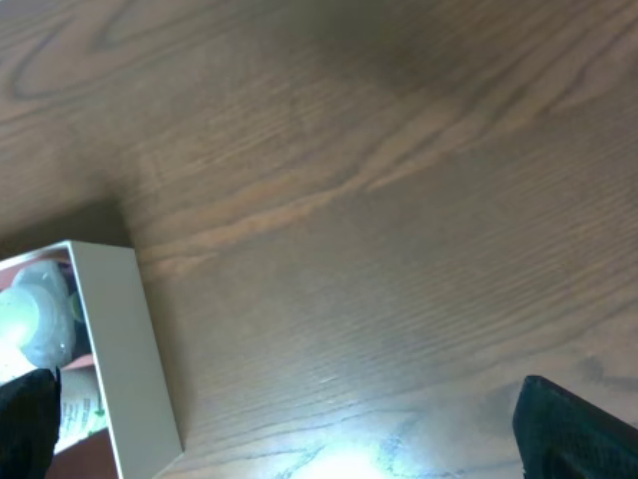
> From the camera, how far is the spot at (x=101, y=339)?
12.9 inches
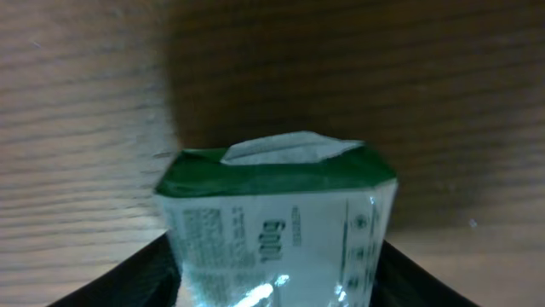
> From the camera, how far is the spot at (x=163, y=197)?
2.4 inches
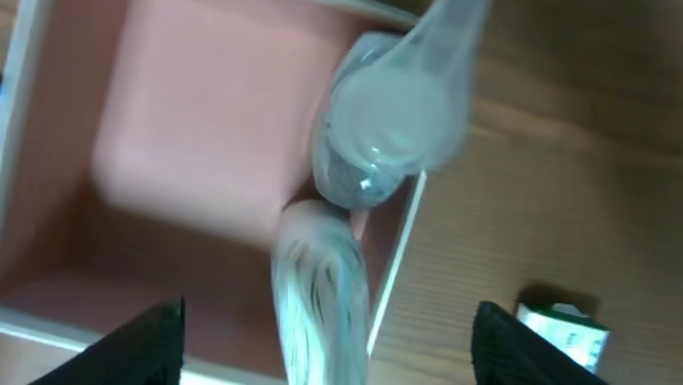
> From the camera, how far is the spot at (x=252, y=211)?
11.4 inches
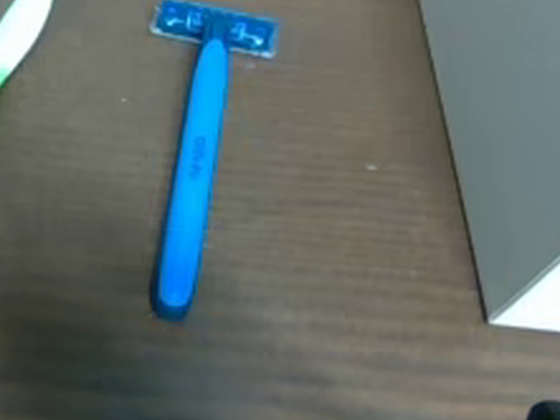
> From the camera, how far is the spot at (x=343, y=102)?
11.2 inches
